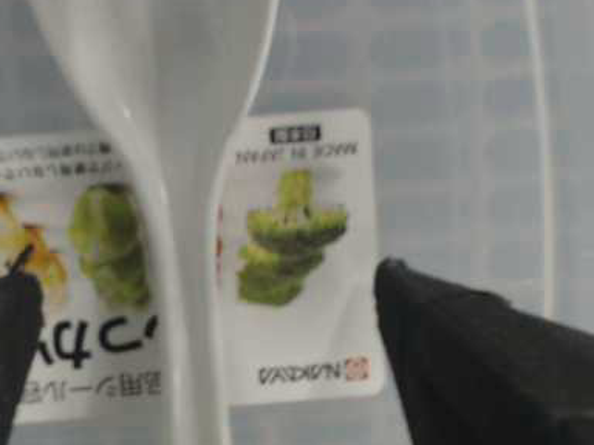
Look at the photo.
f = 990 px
the chinese spoon at column 158, row 68 / pixel column 313, row 42 distance (meters)	0.028
the chinese spoon at column 158, row 68 depth (meters)	0.164
3D dist pixel column 511, row 252 to pixel column 514, row 67 (meters)	0.034
pixel column 313, row 42 range from camera (meters)	0.174
pixel column 525, row 135 z-depth (meters)	0.181
range to pixel column 565, row 175 (meters)	0.183
